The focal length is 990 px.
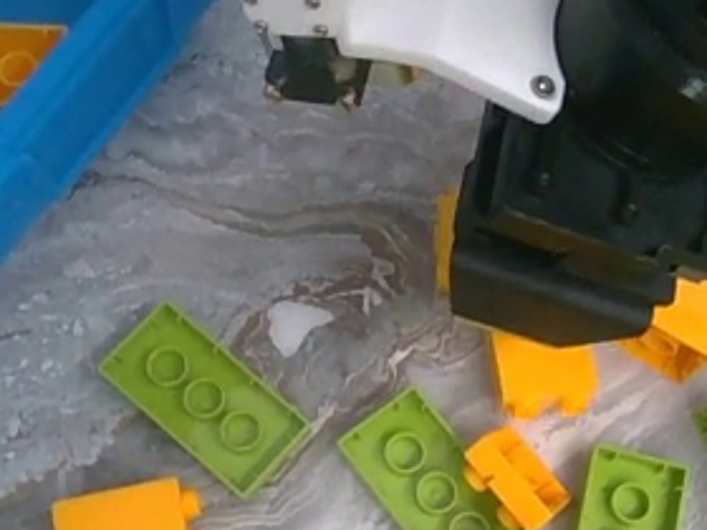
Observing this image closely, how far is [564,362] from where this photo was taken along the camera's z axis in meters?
0.317

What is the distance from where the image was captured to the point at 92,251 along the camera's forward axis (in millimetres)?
349

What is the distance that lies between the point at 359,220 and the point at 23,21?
0.476ft

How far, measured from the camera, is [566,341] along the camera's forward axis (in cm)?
28.7

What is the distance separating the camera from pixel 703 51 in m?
0.197

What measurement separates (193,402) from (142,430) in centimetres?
2.0

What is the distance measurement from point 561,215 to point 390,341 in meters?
0.119

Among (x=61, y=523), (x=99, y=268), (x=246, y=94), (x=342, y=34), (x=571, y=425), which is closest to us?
(x=342, y=34)

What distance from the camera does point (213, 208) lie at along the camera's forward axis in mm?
355

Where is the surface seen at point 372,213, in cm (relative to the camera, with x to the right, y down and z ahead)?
(0.7, -1.8, 35.5)

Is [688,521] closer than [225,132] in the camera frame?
Yes

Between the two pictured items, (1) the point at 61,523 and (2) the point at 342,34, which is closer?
(2) the point at 342,34

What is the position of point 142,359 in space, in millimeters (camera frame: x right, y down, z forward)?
(-68, 31, 323)

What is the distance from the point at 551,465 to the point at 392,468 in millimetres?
54

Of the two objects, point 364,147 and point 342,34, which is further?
point 364,147

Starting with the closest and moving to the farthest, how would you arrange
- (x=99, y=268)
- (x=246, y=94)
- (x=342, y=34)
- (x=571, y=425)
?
(x=342, y=34) → (x=571, y=425) → (x=99, y=268) → (x=246, y=94)

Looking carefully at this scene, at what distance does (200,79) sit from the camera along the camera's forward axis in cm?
37.5

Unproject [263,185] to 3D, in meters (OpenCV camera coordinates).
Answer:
(-0.031, -0.027, 0.359)

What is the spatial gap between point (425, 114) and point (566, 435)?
129 mm

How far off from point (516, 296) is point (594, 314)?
0.071 feet

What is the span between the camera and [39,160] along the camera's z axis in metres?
0.312

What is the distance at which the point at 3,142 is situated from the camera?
0.301 meters

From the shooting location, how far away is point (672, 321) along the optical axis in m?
0.306
